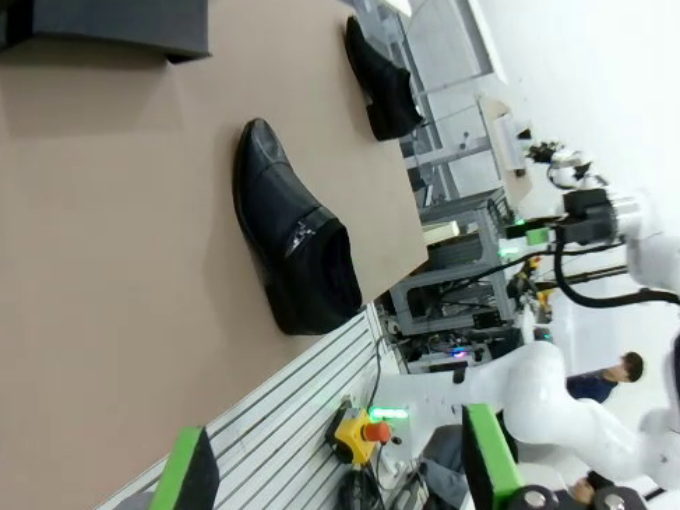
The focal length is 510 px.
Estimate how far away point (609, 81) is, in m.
3.473
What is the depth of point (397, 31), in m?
3.836
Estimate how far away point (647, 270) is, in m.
0.746
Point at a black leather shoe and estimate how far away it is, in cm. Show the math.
Position in the image: (299, 242)
Opposite edges: (253, 120), (331, 328)
Span in pixels = sqrt((331 - 253)^2 + (328 - 120)^2) = 222 px
True span: about 26.6 cm
Depth = focal length * true span / span in pixels = 510 * 26.6 / 222 = 61.1 cm
